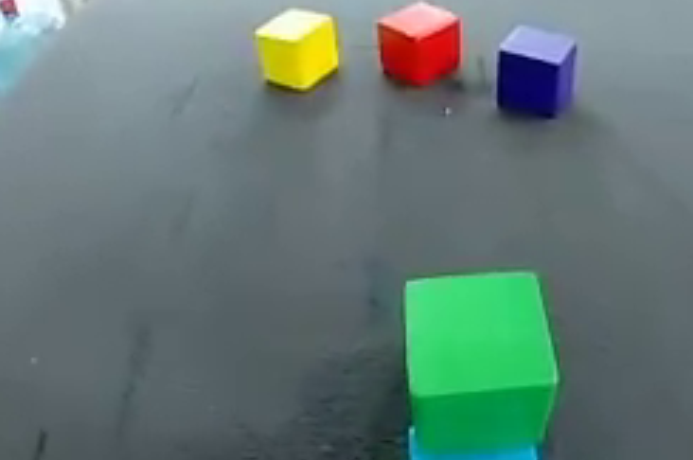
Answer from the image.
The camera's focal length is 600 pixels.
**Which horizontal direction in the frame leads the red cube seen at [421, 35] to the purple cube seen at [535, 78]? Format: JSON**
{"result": "right"}

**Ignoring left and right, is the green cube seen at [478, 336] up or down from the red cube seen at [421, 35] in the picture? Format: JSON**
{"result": "down"}

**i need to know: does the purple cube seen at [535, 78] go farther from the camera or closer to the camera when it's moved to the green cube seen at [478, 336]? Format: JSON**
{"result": "closer"}

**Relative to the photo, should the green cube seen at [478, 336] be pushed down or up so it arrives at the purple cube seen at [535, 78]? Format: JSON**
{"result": "up"}

